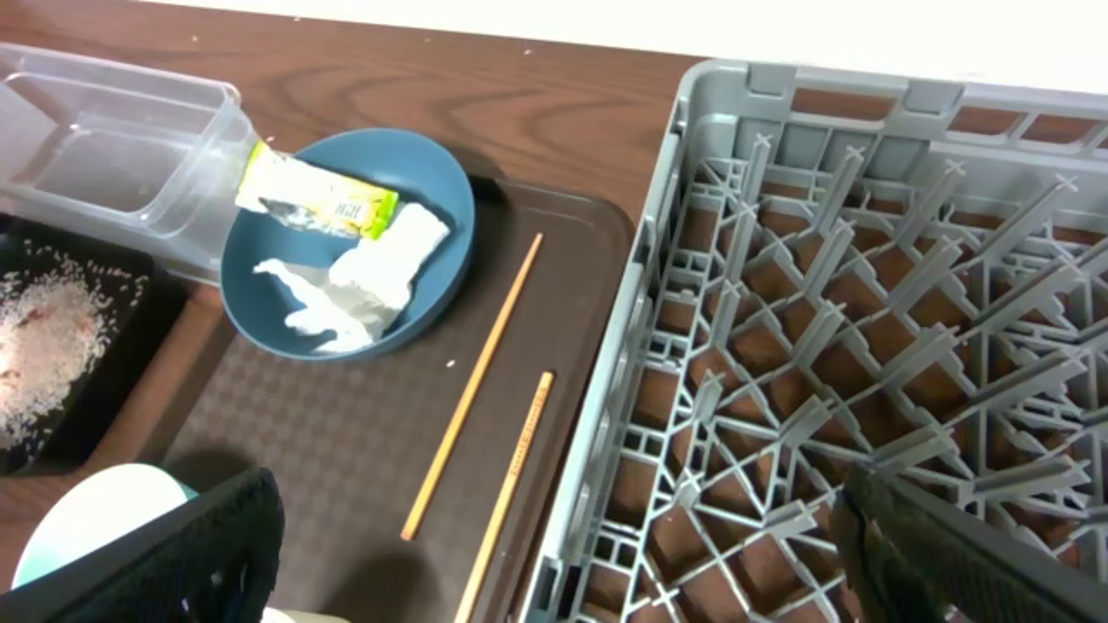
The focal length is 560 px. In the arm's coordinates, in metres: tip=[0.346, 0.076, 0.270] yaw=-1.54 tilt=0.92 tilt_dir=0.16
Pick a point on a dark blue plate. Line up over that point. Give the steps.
Dark blue plate: pixel (393, 158)
Spot straight below the gripper: (623, 574)
Offset right in the picture ~ -0.172 m
Offset up in the picture ~ 0.307 m
Picture right, in the arm's axes = (cos(yaw), sin(yaw)) = (cos(-1.54), sin(-1.54)) = (0.031, -1.000)
Picture up, in the arm's axes = (-sin(yaw), cos(yaw)) = (1.000, 0.031)
Move = offset right * picture right + offset up * picture up = -0.172 * (0.031, -1.000) + 0.307 * (1.000, 0.031) = (0.302, 0.182) m
New position = tip + move = (0.346, 0.076) + (0.302, 0.182) = (0.648, 0.258) m
Distance to move = sqrt(0.302**2 + 0.182**2) = 0.353 m
Already lined up (within 0.02 m)? 0.353 >= 0.02, so no
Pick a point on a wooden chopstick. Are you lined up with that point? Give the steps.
Wooden chopstick: pixel (433, 476)
Spot straight below the gripper: (623, 574)
Offset right in the picture ~ -0.123 m
Offset up in the picture ~ 0.059 m
Picture right, in the arm's axes = (cos(yaw), sin(yaw)) = (cos(-1.54), sin(-1.54)) = (0.031, -1.000)
Picture up, in the arm's axes = (-sin(yaw), cos(yaw)) = (1.000, 0.031)
Move = offset right * picture right + offset up * picture up = -0.123 * (0.031, -1.000) + 0.059 * (1.000, 0.031) = (0.055, 0.125) m
New position = tip + move = (0.346, 0.076) + (0.055, 0.125) = (0.401, 0.201) m
Distance to move = sqrt(0.055**2 + 0.125**2) = 0.137 m
Lined up (within 0.02 m)? 0.137 >= 0.02, so no
